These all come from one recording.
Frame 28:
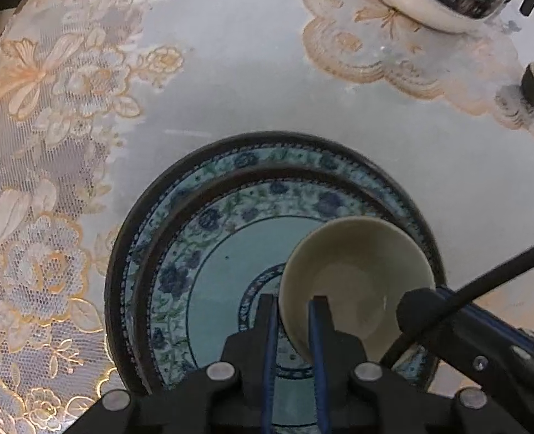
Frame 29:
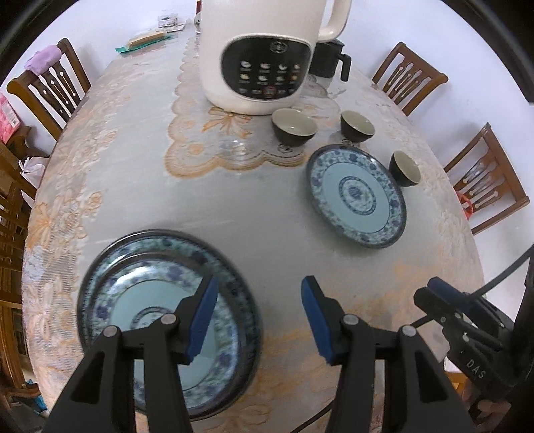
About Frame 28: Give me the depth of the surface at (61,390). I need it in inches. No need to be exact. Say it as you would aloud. five inches
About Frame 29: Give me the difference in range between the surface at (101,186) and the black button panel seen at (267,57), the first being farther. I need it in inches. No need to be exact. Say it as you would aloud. one inch
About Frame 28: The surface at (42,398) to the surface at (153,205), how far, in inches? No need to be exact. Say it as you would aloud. five inches
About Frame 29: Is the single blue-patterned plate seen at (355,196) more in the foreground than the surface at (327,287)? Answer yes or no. no
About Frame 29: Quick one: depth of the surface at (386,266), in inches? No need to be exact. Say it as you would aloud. eight inches
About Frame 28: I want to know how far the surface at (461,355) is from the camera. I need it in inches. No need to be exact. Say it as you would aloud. three inches
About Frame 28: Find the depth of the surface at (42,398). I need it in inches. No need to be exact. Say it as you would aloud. five inches
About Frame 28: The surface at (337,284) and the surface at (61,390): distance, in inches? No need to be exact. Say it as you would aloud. six inches
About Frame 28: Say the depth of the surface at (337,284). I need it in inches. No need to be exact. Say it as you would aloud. five inches
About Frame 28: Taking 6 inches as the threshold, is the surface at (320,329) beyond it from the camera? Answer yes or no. no
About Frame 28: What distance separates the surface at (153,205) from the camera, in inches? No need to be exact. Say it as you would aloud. six inches
